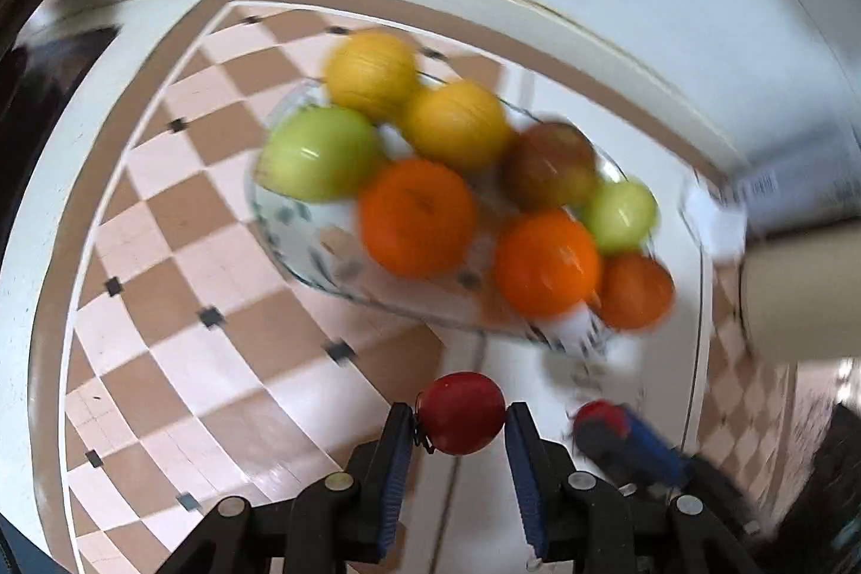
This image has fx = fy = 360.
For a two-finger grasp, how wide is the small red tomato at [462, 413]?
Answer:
2.9 cm
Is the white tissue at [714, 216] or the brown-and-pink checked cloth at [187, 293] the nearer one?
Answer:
the brown-and-pink checked cloth
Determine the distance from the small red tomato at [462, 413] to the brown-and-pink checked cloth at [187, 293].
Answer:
18.4 cm
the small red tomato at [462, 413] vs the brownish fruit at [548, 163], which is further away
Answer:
the brownish fruit
